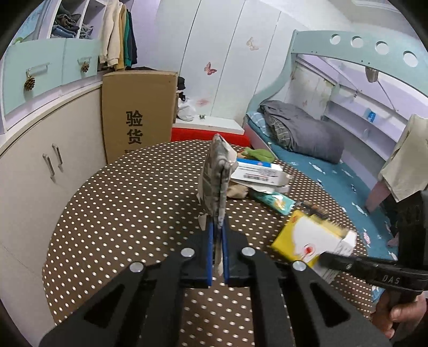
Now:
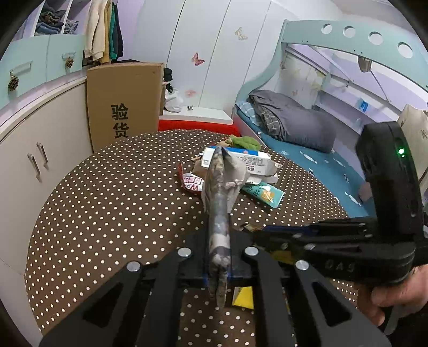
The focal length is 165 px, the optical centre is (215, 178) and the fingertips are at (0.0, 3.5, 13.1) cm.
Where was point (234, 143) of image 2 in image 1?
[249, 155]
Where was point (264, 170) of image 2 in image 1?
[277, 181]
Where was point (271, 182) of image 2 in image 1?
[283, 192]
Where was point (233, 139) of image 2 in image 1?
[249, 151]
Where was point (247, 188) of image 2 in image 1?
[261, 197]
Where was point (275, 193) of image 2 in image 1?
[286, 202]
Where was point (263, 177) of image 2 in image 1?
[275, 187]
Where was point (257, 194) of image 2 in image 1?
[270, 203]
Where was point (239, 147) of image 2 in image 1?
[253, 159]
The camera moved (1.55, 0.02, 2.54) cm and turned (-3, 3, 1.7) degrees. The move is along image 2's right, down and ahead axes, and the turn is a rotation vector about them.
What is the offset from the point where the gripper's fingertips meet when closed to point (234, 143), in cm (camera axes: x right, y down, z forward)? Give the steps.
Same point in image 1: (249, 155)
Lens distortion: small
Corrected for the turn = (249, 155) rotated by (3, -3, -1.7) degrees = (240, 146)
Shift in x = 240 - 234 = 6 px, too small to triangulate
Depth by eye ≈ 31.2 cm
Right of the camera = (x - centre x) · depth / focal length = (234 - 215) · 31.2 / 165 = 3.6 cm
Down from the camera = (y - centre y) · depth / focal length = (143 - 178) · 31.2 / 165 = -6.6 cm
Offset = (right, down, depth) - fingertips = (3.6, -6.6, 31.2) - (0.0, 3.5, 13.1) = (3.6, -10.1, 18.1) cm
Between the fingers? no
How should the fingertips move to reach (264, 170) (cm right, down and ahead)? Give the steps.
Same point in image 1: (277, 181)
Lens distortion: small
Corrected for the turn = (277, 181) rotated by (3, -3, -1.7) degrees = (267, 171)
Shift in x = 267 - 264 = 3 px, too small to triangulate
Depth by eye ≈ 23.8 cm
Right of the camera ≈ 7.4 cm
Down from the camera ≈ -1.1 cm
Offset = (right, down, depth) - fingertips = (7.4, -1.1, 23.8) - (0.0, 3.5, 13.1) = (7.4, -4.6, 10.7) cm
Between the fingers? no
